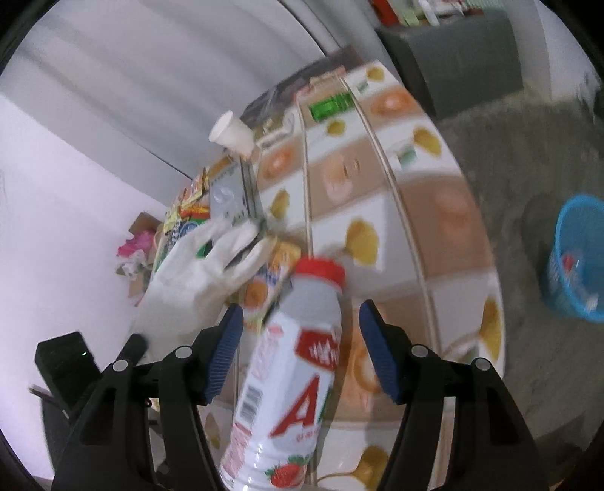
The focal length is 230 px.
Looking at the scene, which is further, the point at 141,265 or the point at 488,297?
the point at 141,265

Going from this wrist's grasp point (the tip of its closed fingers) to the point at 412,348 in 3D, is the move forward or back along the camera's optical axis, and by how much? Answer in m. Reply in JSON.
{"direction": "back", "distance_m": 0.056}

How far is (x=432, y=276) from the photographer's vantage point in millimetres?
152

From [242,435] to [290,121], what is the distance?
0.444m

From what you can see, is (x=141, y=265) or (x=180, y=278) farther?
(x=141, y=265)

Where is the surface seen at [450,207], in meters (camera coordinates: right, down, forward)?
(0.130, -0.036, 0.168)

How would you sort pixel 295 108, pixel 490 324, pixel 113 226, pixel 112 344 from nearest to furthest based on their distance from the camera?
pixel 490 324
pixel 295 108
pixel 112 344
pixel 113 226

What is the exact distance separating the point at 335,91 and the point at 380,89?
0.089m

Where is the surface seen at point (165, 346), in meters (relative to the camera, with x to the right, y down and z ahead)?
(-0.109, 0.078, 0.155)

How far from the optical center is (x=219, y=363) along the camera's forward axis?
8.0cm

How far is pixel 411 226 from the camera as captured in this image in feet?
0.583

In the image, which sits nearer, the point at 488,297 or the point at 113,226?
the point at 488,297

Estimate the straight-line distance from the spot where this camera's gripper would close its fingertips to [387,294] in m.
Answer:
0.077

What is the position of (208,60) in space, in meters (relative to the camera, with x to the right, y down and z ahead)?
(-0.409, -0.859, 0.733)

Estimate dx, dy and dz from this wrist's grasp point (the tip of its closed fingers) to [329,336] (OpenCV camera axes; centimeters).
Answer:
(1.9, 2.1, 1.6)

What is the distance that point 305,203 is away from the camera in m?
0.272

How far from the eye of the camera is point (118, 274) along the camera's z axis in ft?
4.151

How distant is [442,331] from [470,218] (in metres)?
0.101

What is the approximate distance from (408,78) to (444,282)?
3.363ft

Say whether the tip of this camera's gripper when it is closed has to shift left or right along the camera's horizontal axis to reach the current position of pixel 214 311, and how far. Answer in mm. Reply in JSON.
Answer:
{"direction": "left", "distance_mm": 78}

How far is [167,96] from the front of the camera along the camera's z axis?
852mm

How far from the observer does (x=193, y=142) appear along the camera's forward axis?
1.125 meters

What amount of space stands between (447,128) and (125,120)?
5.387ft

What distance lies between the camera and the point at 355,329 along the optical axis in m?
0.171

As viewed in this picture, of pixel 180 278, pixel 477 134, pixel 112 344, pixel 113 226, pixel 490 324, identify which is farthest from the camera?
pixel 113 226

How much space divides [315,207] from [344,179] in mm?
46

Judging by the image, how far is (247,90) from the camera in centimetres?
90.4
